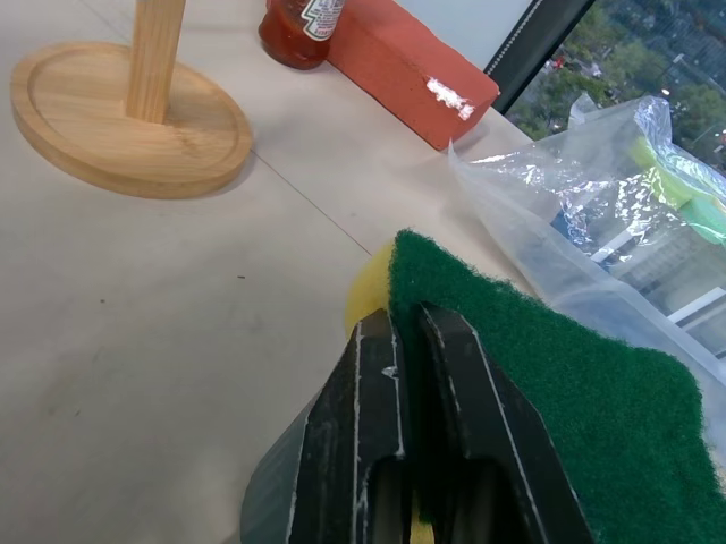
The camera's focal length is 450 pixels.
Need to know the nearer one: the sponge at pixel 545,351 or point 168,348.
sponge at pixel 545,351
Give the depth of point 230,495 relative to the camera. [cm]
16.6
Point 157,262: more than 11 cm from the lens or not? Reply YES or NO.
YES
